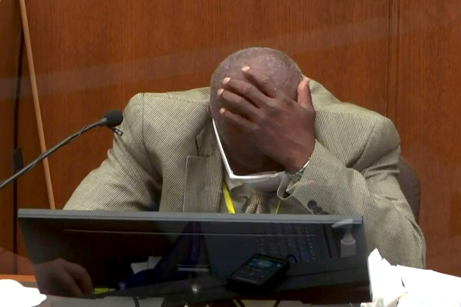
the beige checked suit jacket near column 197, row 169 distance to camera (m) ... 1.70
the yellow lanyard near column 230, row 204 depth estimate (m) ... 1.69
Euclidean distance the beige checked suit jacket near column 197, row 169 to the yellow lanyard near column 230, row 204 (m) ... 0.09
